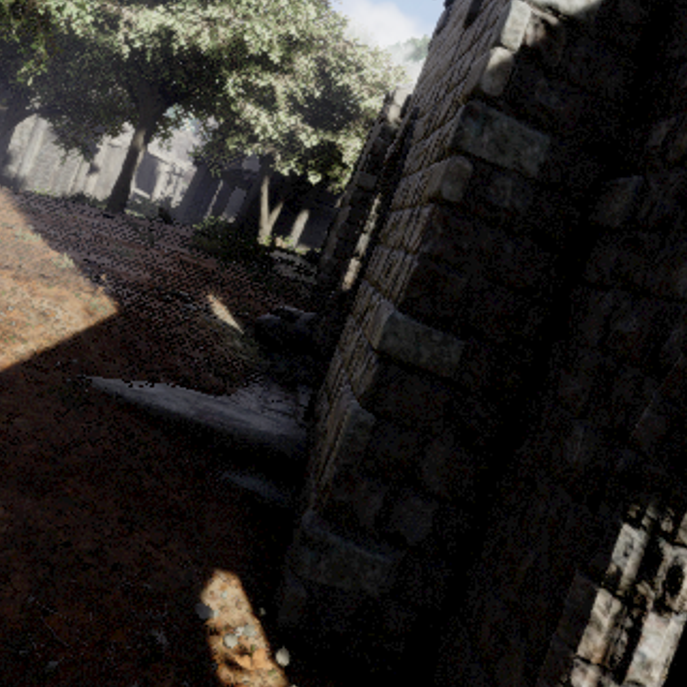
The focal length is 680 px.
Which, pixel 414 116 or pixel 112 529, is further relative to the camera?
pixel 414 116

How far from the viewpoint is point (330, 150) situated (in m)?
24.4

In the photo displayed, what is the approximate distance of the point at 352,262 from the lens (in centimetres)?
990

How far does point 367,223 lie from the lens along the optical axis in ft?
32.2

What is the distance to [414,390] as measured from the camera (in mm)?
5190

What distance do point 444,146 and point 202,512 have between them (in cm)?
370

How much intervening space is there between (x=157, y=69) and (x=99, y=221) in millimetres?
3520

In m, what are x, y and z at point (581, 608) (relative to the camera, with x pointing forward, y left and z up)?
(3.53, -1.20, -1.29)

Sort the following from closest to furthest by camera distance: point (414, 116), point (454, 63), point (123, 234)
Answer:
point (454, 63), point (414, 116), point (123, 234)

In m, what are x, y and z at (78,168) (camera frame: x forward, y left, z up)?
(33.95, 12.74, 8.79)

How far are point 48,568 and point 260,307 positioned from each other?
8.81 metres

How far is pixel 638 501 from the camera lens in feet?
11.0

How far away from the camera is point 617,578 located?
339 cm

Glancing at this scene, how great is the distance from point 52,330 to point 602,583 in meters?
6.19

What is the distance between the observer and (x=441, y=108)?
660 cm

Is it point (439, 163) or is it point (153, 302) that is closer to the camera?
point (439, 163)

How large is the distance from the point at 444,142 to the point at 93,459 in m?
3.92

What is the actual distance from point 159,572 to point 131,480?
1.09 metres

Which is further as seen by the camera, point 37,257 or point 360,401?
point 37,257

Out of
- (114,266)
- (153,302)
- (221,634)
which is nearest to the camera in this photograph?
(221,634)

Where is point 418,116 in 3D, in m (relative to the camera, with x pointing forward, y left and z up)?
(8.42, -0.98, 2.95)

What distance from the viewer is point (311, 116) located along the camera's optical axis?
25098mm

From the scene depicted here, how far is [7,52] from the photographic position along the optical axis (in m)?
17.3
